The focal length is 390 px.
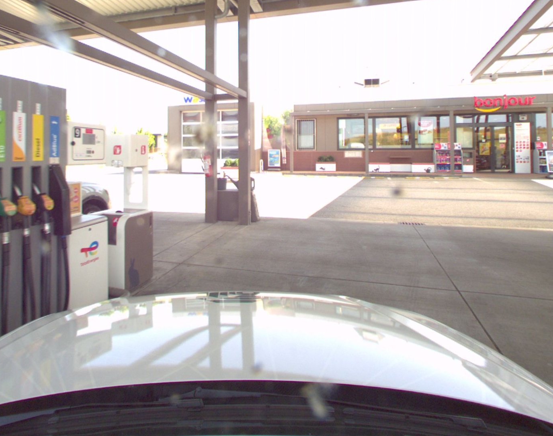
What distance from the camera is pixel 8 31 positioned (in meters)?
2.84

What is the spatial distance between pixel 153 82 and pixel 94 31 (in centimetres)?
243

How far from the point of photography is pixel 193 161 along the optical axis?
21.4 metres

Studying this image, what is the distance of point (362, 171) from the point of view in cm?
2024

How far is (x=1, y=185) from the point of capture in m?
2.34

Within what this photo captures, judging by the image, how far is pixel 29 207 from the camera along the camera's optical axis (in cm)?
249

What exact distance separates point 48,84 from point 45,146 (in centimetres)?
47

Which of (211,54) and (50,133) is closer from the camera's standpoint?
(50,133)

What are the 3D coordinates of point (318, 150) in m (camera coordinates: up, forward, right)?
(3.67, 21.50, 2.19)

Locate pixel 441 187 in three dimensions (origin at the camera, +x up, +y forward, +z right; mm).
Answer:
(1164, 14831, 5738)

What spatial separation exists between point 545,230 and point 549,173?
44.6 feet

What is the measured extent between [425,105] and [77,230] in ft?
66.0

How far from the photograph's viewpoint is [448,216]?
9109 millimetres

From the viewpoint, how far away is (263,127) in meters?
21.8

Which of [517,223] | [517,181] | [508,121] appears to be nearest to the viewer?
[517,223]

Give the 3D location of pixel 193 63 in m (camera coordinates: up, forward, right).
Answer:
(2.03, 4.86, -1.11)

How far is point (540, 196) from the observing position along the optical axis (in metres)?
12.5

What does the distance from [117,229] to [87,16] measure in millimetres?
2121

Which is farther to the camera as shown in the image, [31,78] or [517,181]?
[517,181]

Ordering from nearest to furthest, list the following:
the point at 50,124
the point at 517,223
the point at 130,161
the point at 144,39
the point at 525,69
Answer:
the point at 50,124
the point at 144,39
the point at 130,161
the point at 517,223
the point at 525,69

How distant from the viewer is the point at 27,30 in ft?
9.74

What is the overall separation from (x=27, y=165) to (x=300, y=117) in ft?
64.9

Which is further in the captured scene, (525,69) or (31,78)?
(525,69)
